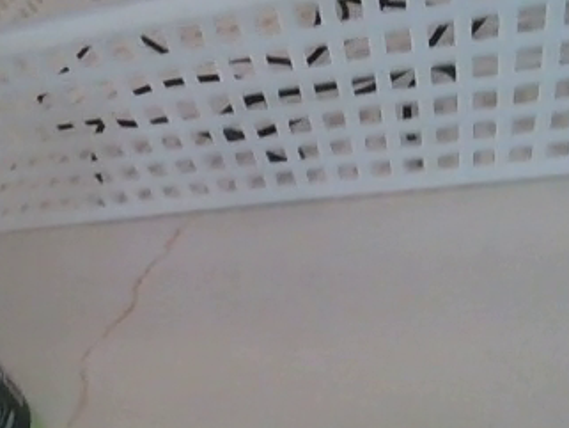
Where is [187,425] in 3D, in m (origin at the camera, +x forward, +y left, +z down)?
(0.202, 0.029, 0.062)

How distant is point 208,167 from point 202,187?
19 millimetres

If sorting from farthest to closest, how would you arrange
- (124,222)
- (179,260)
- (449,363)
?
(124,222) → (179,260) → (449,363)

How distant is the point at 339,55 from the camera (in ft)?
0.61

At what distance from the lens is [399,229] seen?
0.24m

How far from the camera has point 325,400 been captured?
20.0 cm

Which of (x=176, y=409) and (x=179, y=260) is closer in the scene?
(x=176, y=409)

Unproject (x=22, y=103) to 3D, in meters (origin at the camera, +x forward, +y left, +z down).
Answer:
(0.206, 0.080, -0.034)

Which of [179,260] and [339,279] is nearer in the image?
[339,279]

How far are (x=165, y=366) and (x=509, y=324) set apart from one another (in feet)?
0.34

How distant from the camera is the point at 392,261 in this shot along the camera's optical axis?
0.23 m

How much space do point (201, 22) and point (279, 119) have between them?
4.7 centimetres

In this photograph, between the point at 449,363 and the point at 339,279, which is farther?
the point at 339,279

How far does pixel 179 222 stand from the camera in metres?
0.27

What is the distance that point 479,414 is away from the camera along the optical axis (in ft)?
0.62

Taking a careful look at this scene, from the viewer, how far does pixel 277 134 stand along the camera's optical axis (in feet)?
0.71

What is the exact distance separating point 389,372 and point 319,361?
0.02m

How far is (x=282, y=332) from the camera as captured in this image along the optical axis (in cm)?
22.1

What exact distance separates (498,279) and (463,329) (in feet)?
0.07

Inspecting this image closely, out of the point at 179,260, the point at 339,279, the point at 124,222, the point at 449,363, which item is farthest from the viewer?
the point at 124,222

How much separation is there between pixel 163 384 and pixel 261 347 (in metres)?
0.03

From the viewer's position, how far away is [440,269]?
0.23m

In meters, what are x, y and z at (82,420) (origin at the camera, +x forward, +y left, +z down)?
(0.210, 0.063, 0.064)
